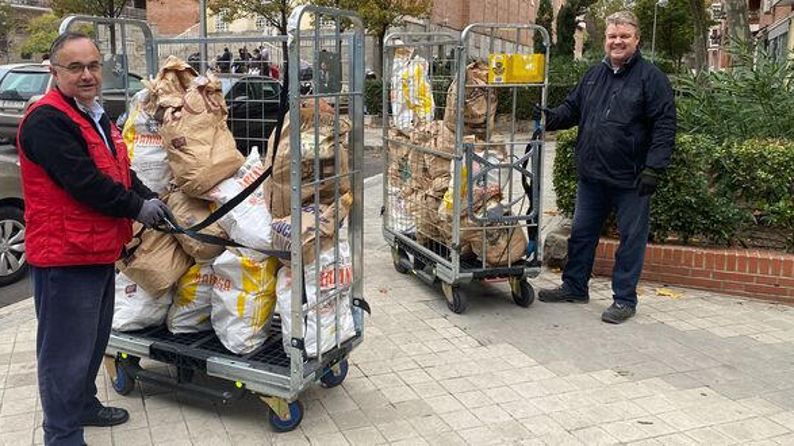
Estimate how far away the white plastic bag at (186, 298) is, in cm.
367.4
